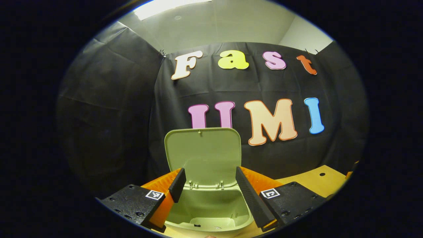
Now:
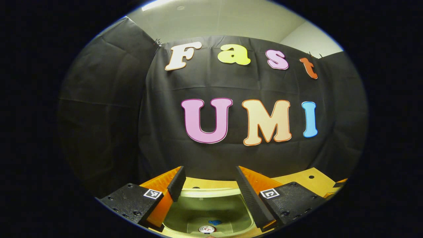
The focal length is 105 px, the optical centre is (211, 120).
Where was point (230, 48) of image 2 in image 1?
[229, 54]
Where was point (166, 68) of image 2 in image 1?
[172, 77]
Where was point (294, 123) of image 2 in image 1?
[299, 120]
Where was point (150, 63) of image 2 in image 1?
[157, 73]
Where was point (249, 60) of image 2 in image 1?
[247, 64]
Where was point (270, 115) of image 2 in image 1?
[273, 115]
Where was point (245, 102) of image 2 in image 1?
[247, 103]
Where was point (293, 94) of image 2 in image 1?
[294, 92]
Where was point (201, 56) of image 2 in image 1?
[203, 64]
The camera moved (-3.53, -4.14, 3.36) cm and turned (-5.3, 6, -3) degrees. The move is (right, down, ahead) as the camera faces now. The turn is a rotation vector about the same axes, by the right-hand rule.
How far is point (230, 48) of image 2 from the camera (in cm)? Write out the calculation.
In image 1: (229, 54)
Lens distortion: too large to triangulate
Depth by eye ≈ 59.4 cm
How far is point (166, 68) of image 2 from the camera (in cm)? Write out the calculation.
In image 1: (172, 77)
Lens distortion: too large to triangulate
Depth by eye ≈ 63.3 cm
